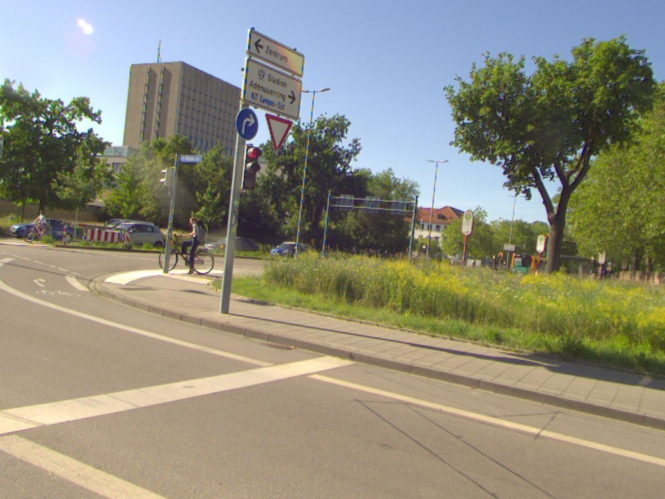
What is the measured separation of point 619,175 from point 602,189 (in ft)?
24.9

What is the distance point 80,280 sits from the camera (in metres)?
15.7

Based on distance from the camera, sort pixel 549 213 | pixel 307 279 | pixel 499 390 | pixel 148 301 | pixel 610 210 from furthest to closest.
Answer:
pixel 610 210, pixel 549 213, pixel 307 279, pixel 148 301, pixel 499 390

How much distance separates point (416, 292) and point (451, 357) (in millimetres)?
4244

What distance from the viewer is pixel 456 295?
45.4 ft

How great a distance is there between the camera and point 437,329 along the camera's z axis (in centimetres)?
1250

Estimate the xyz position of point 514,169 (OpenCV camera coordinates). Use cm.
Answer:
(741, -316, 2635)

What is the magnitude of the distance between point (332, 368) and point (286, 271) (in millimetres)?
7742

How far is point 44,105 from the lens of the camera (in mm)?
52538

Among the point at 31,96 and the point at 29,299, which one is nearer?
the point at 29,299

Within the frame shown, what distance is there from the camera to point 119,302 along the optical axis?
12960 millimetres

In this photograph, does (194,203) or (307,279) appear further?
(194,203)

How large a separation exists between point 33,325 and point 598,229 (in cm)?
5156

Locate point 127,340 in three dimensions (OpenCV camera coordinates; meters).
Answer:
(-2.90, 1.23, 8.75)

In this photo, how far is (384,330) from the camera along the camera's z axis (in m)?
12.3

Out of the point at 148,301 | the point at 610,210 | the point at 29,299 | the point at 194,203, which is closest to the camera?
the point at 29,299

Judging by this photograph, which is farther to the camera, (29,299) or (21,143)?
(21,143)

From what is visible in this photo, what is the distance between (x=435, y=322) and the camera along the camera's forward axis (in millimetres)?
12916

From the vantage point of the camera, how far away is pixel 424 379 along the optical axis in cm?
893

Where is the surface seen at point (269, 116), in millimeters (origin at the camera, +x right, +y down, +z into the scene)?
(-1239, -2494, 12300)

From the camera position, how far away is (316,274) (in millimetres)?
15542

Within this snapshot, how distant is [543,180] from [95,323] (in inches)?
821

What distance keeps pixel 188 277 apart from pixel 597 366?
11563 mm
